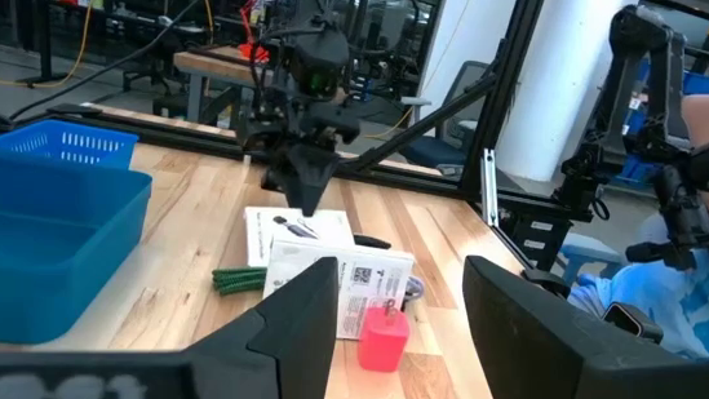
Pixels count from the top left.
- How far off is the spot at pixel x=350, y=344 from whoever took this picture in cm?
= 36.0
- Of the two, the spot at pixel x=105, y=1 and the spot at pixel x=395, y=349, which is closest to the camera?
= spot at pixel x=395, y=349
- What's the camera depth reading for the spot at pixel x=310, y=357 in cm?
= 7.4
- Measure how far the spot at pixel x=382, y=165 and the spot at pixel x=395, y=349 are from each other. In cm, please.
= 53.4
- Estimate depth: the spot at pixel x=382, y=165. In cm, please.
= 82.3
